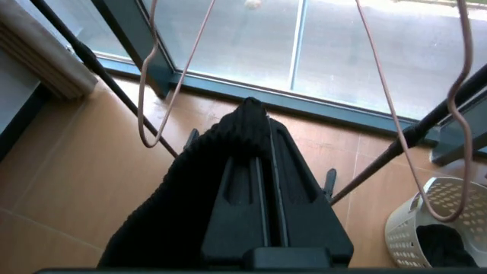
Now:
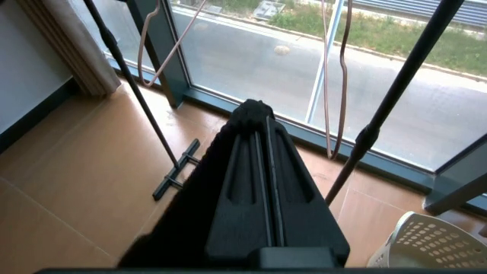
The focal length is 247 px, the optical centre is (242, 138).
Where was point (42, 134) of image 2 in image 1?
[27, 151]
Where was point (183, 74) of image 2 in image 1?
[164, 60]
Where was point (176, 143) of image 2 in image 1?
[173, 136]
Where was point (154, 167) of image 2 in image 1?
[157, 166]
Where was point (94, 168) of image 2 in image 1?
[94, 178]
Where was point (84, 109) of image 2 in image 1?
[65, 116]
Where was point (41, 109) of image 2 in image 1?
[17, 125]
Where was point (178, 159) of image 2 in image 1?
[180, 153]
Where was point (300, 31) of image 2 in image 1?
out of view
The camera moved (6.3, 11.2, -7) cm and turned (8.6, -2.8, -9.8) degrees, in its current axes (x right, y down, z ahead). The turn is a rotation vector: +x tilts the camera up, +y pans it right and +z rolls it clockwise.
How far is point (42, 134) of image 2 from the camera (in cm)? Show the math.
Match in image 1: (27, 151)
Lens distortion: small
Without the rotation = (27, 151) rotated by (-8.6, 2.8, 9.8) degrees = (44, 152)
Parallax in y = 152 - 134 = 18 px
Pixels from centre = 152 - 138 = 14 px
Depth = (focal length * move down - pixels from centre * move ahead) / parallax = (247 * 11.2 - 14 * (-7)) / 18 = (2766.4 - (-98)) / 18 = 2864.4 / 18 = 159.1 cm
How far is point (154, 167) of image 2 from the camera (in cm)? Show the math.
Match in image 1: (157, 166)
Lens distortion: small
Without the rotation = (157, 166) rotated by (-8.6, 2.8, 9.8) degrees = (162, 189)
Parallax in y = 189 - 167 = 22 px
Pixels from centre = 189 - 138 = 51 px
Depth = (focal length * move down - pixels from centre * move ahead) / parallax = (247 * 11.2 - 51 * (-7)) / 22 = (2766.4 - (-357)) / 22 = 3123.4 / 22 = 142.0 cm
